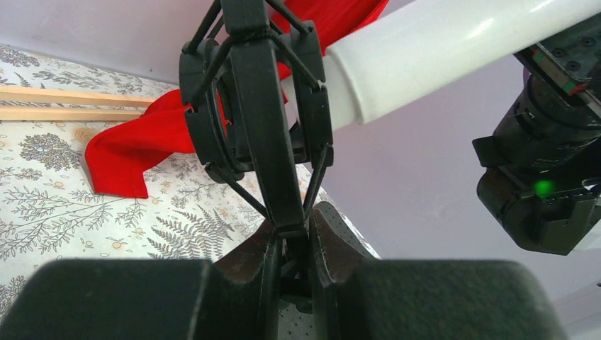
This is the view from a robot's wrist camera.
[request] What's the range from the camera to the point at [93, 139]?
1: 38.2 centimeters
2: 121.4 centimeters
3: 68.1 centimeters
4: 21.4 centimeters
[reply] 1
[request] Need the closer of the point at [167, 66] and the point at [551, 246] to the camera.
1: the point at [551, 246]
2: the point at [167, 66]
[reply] 1
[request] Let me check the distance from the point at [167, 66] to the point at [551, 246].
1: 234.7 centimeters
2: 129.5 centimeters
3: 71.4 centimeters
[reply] 3
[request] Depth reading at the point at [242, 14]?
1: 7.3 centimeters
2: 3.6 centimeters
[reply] 1
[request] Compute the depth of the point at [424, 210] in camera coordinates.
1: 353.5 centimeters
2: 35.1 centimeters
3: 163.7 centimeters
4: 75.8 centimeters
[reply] 4
